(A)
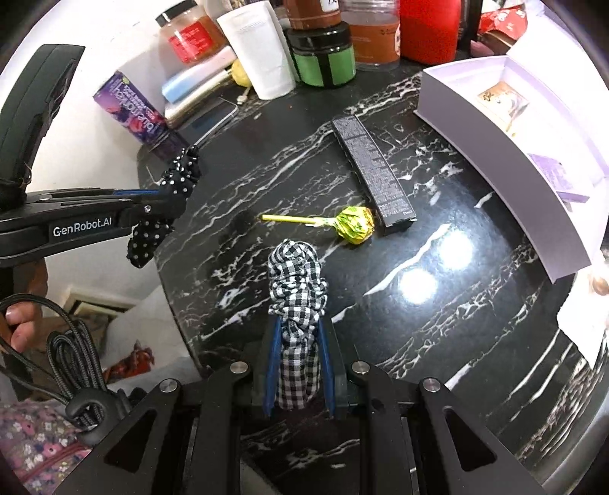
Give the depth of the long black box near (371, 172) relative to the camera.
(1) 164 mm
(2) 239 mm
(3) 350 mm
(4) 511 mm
1

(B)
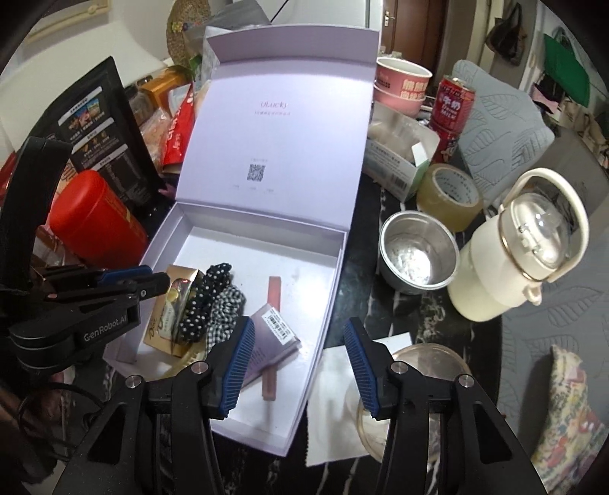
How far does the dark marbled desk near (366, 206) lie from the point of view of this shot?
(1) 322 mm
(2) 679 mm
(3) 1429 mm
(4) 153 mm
1

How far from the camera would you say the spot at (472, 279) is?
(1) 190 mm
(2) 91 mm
1

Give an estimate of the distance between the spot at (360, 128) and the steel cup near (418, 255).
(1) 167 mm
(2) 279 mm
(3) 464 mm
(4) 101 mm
1

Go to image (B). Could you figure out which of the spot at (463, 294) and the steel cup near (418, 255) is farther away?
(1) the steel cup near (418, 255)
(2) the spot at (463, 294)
1

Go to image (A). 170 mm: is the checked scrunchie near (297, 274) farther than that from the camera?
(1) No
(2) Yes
1

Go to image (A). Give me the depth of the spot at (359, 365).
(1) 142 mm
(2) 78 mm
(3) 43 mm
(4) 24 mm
2

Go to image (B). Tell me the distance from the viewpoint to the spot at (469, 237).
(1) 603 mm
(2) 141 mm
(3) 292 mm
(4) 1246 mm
3

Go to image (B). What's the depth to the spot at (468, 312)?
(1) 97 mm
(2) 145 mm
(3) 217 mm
3

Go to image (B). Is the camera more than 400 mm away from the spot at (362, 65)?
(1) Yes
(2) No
2

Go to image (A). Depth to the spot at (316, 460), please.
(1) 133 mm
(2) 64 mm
1

